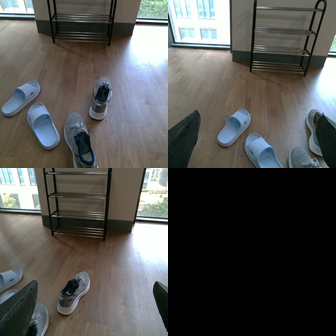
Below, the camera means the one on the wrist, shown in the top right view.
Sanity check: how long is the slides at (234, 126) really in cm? 21.8 cm
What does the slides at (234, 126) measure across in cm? 9.7 cm
